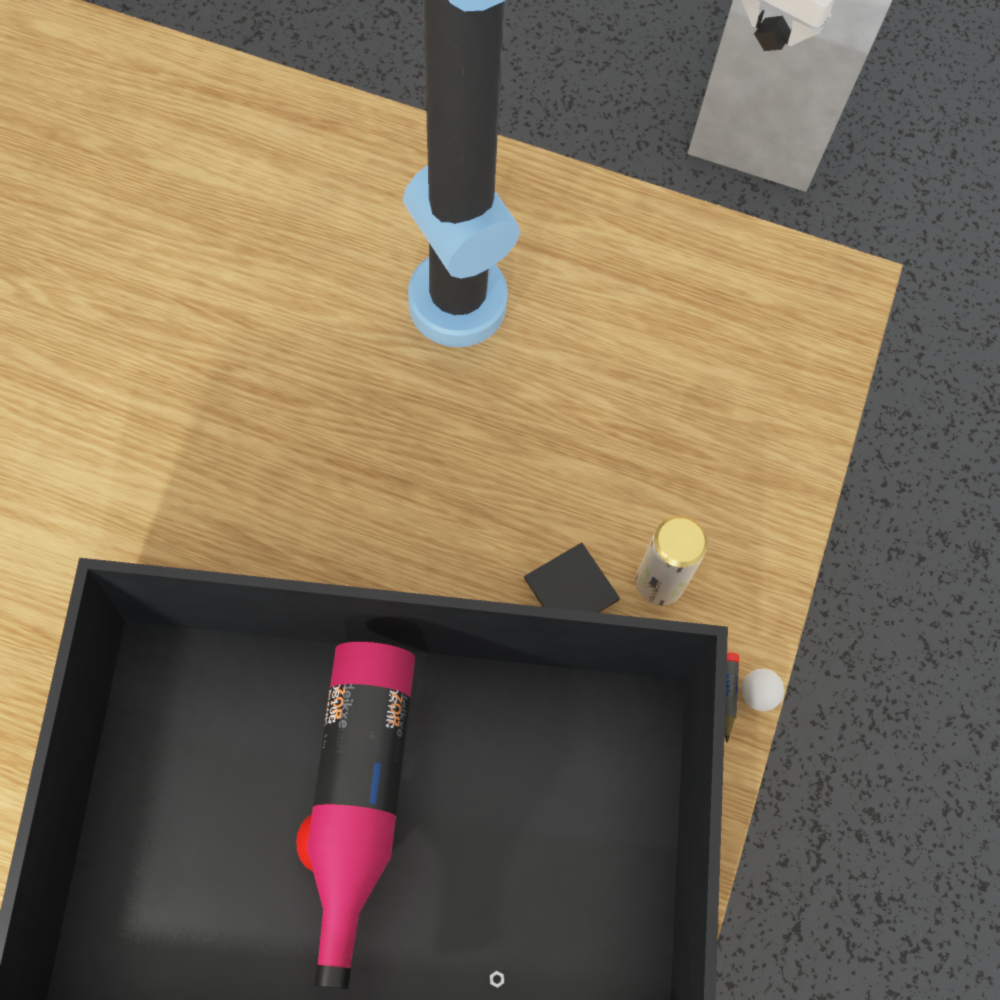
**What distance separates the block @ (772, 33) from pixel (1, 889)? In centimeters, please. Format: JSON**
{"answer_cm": 114}

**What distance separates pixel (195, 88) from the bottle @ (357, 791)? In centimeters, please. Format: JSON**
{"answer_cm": 91}

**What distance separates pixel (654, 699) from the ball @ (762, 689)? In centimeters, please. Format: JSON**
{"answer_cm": 11}

